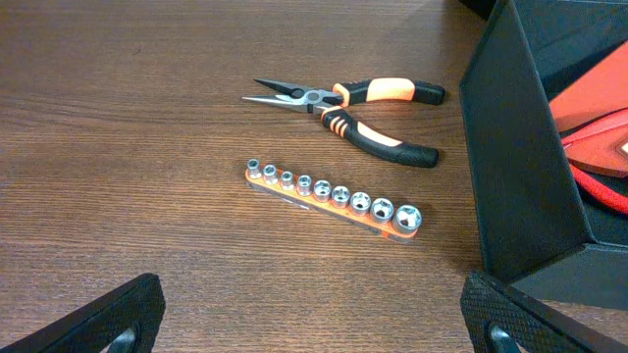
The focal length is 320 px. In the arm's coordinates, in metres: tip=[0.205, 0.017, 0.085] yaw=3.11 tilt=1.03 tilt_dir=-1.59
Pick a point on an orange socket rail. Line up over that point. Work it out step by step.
Orange socket rail: at (306, 201)
Where the gripper would land: (315, 333)
Offset right in the picture ≈ -0.007 m
Offset up in the picture ≈ 0.080 m
Picture right, in the arm's axes = (cos(yaw), sin(yaw)) = (cos(3.11), sin(3.11)) = (-1.000, 0.032)
Picture up, in the arm's axes = (-sin(yaw), cos(yaw)) = (-0.032, -1.000)
Move = offset right × picture right + offset up × picture up = -0.007 × (-1.000, 0.032) + 0.080 × (-0.032, -1.000) = (0.004, -0.080) m
New position = tip + move = (0.205, 0.017) + (0.004, -0.080) = (0.209, -0.063) m
Length of the move = √(0.004² + (-0.080)²) = 0.080 m
Lined up before the move (within 0.02 m)? 0.080 ≥ 0.02, so no
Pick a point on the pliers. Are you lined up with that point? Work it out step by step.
Pliers: at (306, 99)
Where the gripper would land: (315, 333)
Offset right in the picture ≈ -0.008 m
Offset up in the picture ≈ 0.172 m
Picture right, in the arm's axes = (cos(yaw), sin(yaw)) = (cos(3.11), sin(3.11)) = (-1.000, 0.032)
Picture up, in the arm's axes = (-sin(yaw), cos(yaw)) = (-0.032, -1.000)
Move = offset right × picture right + offset up × picture up = -0.008 × (-1.000, 0.032) + 0.172 × (-0.032, -1.000) = (0.002, -0.172) m
New position = tip + move = (0.205, 0.017) + (0.002, -0.172) = (0.207, -0.155) m
Length of the move = √(0.002² + (-0.172)²) = 0.172 m
Lined up (within 0.02 m)? 0.172 ≥ 0.02, so no
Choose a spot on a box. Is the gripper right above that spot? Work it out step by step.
Box: at (552, 238)
Where the gripper would land: (315, 333)
Offset right in the picture ≈ 0.104 m
Offset up in the picture ≈ 0.030 m
Picture right, in the arm's axes = (cos(yaw), sin(yaw)) = (cos(3.11), sin(3.11)) = (-1.000, 0.032)
Picture up, in the arm's axes = (-sin(yaw), cos(yaw)) = (-0.032, -1.000)
Move = offset right × picture right + offset up × picture up = 0.104 × (-1.000, 0.032) + 0.030 × (-0.032, -1.000) = (-0.105, -0.027) m
New position = tip + move = (0.205, 0.017) + (-0.105, -0.027) = (0.100, -0.010) m
Length of the move = √((-0.105)² + (-0.027)²) = 0.108 m
Lined up (within 0.02 m)? 0.108 ≥ 0.02, so no
